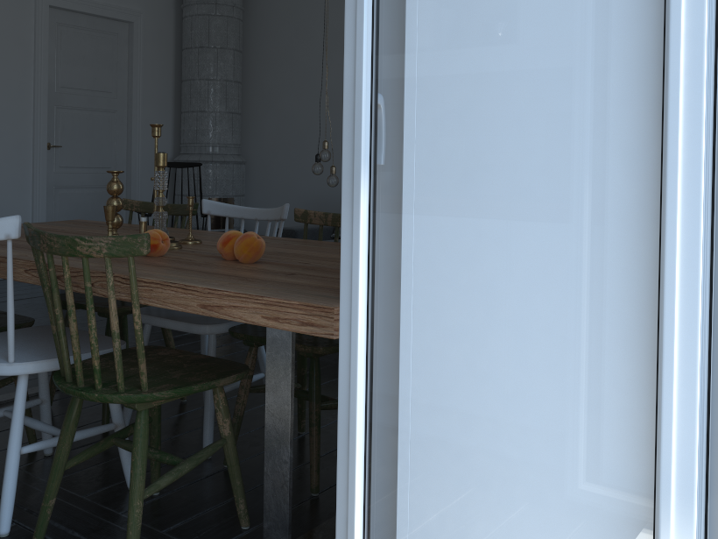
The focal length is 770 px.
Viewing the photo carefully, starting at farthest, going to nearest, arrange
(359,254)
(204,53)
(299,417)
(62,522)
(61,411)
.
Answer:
(204,53), (61,411), (299,417), (62,522), (359,254)

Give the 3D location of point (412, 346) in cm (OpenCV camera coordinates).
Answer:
(110, 157, 1633)

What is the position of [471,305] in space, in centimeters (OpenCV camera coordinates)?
(237, 74, 1666)

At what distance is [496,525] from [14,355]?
15.0 metres

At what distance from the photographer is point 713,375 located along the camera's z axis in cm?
106

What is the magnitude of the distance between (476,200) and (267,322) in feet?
50.8

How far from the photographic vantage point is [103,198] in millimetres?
7180

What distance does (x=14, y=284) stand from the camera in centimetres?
613

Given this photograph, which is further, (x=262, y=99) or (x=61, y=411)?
(x=262, y=99)

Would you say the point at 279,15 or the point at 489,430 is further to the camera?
the point at 489,430

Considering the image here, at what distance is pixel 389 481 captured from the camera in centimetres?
1564

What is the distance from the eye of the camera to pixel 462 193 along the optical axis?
1671 cm

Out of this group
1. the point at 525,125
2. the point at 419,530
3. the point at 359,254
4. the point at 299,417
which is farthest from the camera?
the point at 525,125

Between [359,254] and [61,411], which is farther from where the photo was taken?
[61,411]

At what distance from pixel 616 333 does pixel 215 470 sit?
1527 cm

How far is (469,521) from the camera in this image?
15.8 metres

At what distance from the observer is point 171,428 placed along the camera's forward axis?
2935mm

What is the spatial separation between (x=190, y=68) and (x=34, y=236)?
5878 mm

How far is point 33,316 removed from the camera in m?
4.88

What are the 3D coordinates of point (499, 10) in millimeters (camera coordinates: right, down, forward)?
(3040, -5572, 16225)

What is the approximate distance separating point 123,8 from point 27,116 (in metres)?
1.46

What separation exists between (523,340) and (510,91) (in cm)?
532

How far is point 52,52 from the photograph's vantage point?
6538 mm
